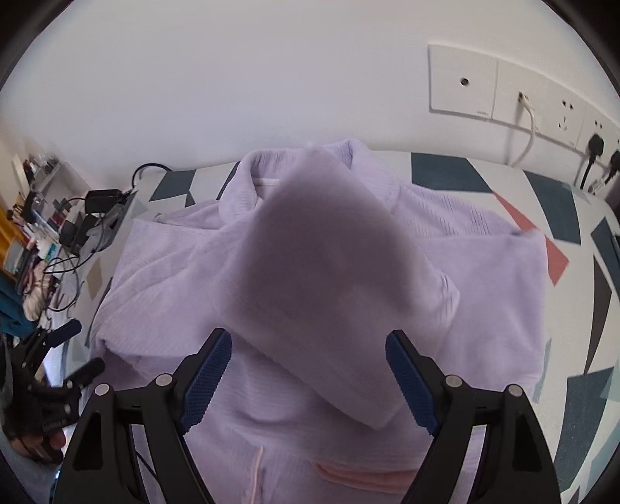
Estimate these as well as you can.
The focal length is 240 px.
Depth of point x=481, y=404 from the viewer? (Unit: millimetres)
52 millimetres
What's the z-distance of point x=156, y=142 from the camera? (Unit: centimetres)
33.1 centimetres
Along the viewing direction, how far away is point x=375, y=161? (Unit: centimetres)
23.1 centimetres
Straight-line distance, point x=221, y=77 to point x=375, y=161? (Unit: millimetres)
229 millimetres
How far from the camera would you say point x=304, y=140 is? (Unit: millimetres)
301 millimetres
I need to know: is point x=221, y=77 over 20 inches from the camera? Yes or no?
No
